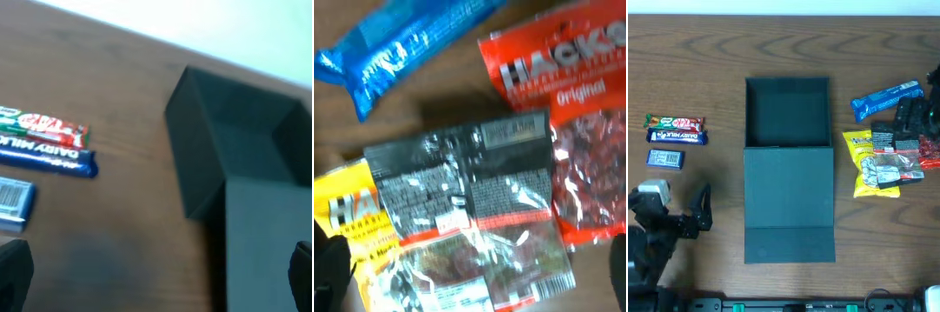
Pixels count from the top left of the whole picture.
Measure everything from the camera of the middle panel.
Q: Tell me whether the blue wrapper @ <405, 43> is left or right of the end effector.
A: Going by the photo, left.
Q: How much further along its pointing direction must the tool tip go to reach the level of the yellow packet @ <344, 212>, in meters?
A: About 0.091 meters, forward only.
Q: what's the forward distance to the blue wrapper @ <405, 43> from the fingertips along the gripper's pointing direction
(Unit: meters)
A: About 0.123 meters, forward only.
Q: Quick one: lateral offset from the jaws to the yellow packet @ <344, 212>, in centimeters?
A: About 9.4 centimeters left, I think.
